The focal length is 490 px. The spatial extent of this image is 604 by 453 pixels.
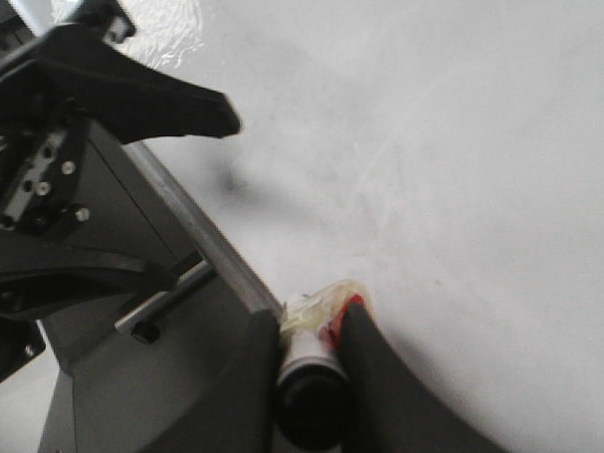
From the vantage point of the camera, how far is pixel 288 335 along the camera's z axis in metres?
0.111

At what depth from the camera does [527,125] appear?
189 mm

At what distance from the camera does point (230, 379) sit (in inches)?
3.25

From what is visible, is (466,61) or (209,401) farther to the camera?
(466,61)

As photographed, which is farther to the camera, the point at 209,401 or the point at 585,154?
the point at 585,154

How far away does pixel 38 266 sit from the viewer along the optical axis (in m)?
0.177

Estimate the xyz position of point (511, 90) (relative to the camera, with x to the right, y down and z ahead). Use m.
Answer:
(0.085, -0.055, 0.195)

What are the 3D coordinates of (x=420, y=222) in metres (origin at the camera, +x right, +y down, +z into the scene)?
(0.054, -0.002, 0.220)

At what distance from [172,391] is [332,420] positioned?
53.47 inches

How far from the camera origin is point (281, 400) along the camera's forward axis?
0.293ft

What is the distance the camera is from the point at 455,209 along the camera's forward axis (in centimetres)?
20.8

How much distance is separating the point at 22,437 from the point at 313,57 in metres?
0.383

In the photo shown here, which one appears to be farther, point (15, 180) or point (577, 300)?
point (15, 180)

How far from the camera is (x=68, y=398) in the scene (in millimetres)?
433

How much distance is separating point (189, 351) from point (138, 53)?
104.9cm

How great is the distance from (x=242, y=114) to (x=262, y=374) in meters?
0.258

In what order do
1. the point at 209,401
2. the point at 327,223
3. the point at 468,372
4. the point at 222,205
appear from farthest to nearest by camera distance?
the point at 222,205, the point at 327,223, the point at 468,372, the point at 209,401

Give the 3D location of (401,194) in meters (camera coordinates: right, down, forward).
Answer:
(0.047, -0.015, 0.228)

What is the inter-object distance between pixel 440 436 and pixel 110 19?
235 millimetres

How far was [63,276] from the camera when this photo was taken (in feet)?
0.639

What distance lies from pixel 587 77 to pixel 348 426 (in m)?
0.157

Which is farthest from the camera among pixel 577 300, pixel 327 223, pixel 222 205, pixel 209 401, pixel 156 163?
pixel 156 163

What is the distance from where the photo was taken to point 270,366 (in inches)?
3.43
